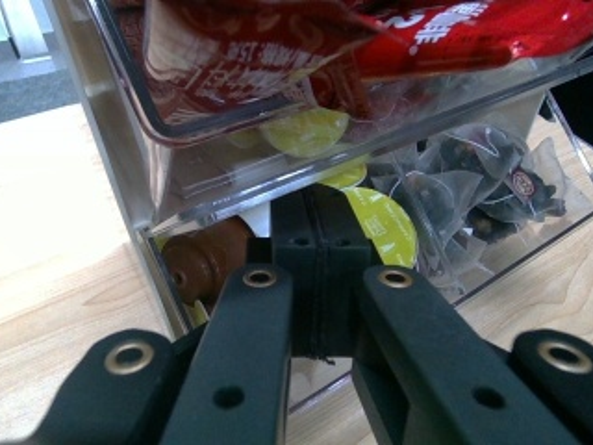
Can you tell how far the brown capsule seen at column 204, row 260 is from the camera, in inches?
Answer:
About 7.3 inches.
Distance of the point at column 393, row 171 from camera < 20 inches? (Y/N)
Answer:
Y.
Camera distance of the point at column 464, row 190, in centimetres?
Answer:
About 23.7 centimetres.
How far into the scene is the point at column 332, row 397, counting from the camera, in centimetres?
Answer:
About 24.0 centimetres.
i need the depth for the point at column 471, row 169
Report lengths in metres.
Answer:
About 0.237 metres.
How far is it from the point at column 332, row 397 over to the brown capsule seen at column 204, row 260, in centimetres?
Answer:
About 12.1 centimetres.
